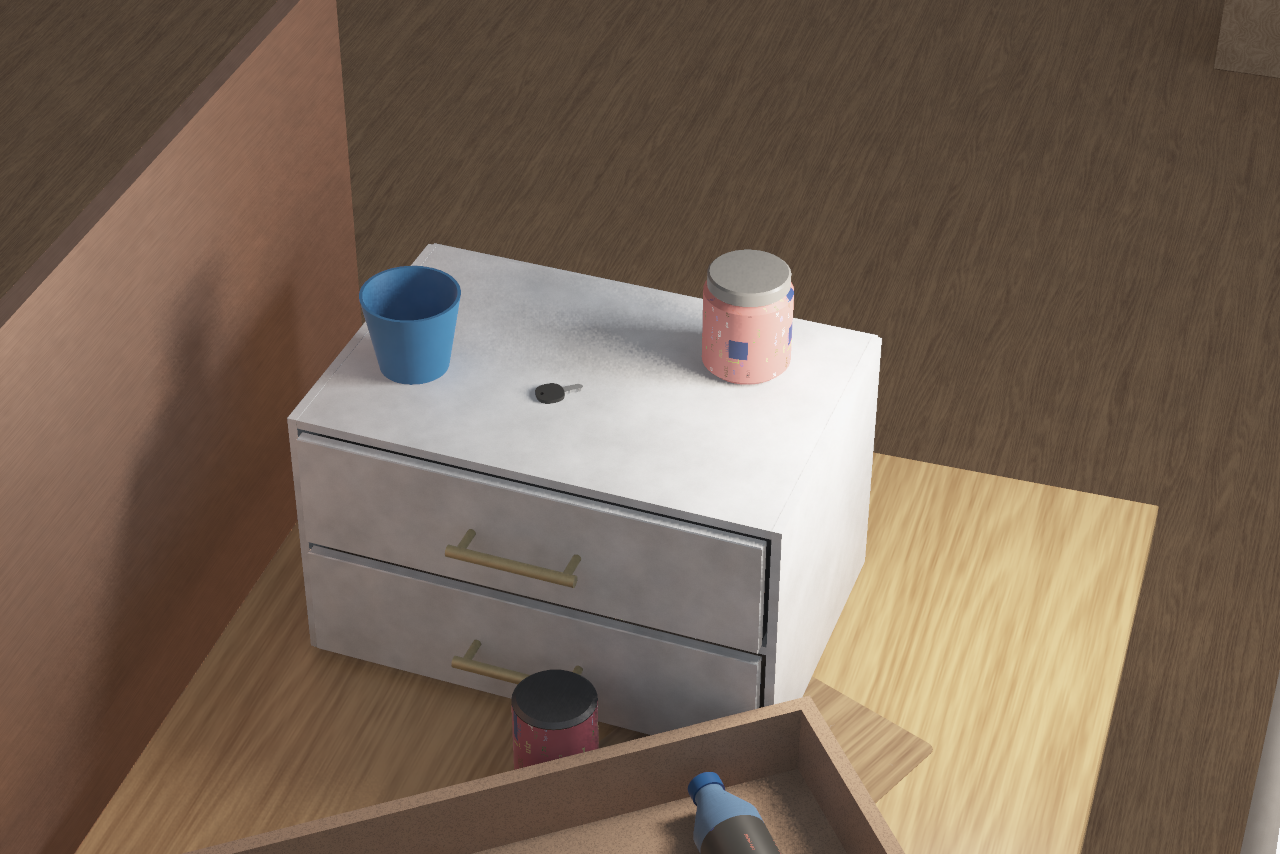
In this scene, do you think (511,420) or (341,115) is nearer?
(511,420)

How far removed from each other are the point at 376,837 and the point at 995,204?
251.5cm

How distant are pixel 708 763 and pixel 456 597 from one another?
0.269 meters

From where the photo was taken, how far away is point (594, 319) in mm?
2278

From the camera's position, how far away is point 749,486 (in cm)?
208.0

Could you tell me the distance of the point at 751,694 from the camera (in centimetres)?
213.1

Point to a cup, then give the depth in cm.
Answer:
[411, 321], 213.9 cm

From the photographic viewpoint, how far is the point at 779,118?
4541 mm

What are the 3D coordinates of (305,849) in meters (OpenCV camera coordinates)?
(-0.276, 0.348, 2.028)

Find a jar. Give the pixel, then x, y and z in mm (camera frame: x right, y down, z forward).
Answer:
[747,317], at (94, -96, 2146)

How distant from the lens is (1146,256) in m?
4.172

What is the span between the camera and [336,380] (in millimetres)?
2200

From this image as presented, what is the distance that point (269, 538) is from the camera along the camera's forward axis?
2535mm

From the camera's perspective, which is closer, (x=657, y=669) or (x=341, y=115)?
(x=657, y=669)

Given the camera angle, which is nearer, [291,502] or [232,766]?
[232,766]

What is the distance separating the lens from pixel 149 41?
4.772 m

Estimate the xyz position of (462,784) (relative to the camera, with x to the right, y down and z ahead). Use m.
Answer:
(-0.149, 0.300, 2.065)

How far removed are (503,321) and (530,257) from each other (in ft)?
6.231

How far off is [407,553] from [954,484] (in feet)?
2.052
